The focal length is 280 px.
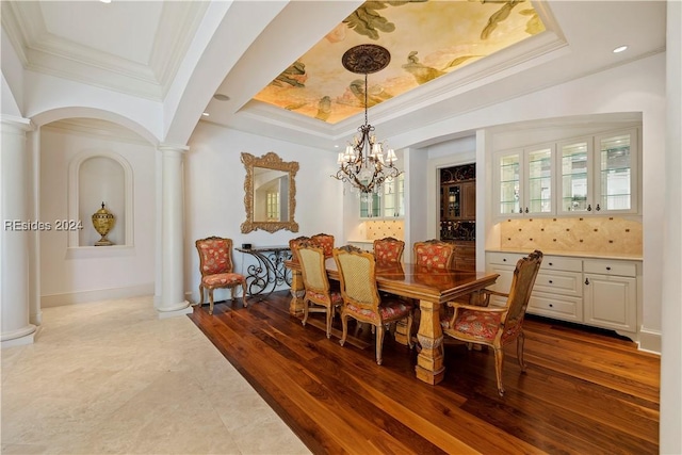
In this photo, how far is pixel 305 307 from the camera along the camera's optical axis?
3443mm

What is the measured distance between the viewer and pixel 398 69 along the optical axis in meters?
3.47

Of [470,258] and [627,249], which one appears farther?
[470,258]

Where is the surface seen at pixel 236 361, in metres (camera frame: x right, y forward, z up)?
(-0.97, 2.60, -1.25)

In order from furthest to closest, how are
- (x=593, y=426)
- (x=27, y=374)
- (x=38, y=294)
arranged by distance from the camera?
(x=38, y=294) → (x=27, y=374) → (x=593, y=426)

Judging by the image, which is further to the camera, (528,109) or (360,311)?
(528,109)

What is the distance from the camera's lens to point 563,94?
319 cm

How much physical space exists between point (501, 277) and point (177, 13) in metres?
4.62

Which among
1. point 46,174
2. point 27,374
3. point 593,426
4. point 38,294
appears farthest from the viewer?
point 46,174

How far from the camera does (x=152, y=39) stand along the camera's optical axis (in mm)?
2723

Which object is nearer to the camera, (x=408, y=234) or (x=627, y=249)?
(x=627, y=249)

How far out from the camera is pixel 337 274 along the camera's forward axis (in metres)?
3.06

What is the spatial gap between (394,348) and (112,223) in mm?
5135

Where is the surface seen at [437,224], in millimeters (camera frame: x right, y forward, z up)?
(1918, 5574, 64)

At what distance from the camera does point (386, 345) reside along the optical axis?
2928 mm

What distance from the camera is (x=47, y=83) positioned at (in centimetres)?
297

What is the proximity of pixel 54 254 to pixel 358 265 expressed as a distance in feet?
16.0

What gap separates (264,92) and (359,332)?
3585 mm

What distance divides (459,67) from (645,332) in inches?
133

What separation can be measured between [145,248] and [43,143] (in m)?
2.08

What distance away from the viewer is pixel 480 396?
2039 millimetres

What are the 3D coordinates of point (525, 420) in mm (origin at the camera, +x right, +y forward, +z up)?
(1187, 1800, -1239)

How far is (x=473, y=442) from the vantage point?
162 centimetres
